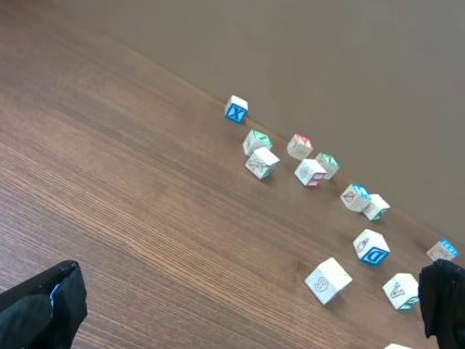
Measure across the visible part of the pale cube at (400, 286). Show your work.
Actual size ≈ 3.9 cm
Opposite edges: (394, 276), (412, 306)
Apparent size = √((412 - 394)² + (306 - 276)²) = 35 px
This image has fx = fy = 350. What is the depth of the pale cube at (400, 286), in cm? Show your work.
Distance from the camera = focal length · actual size / apparent size = 350 · 3.9 / 35 = 39.0 cm
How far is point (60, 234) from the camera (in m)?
0.27
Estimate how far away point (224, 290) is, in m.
0.31
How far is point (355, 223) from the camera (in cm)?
53.1
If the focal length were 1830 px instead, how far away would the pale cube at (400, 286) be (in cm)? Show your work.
Distance from the camera = focal length · actual size / apparent size = 1830 · 3.9 / 35 = 203.9 cm
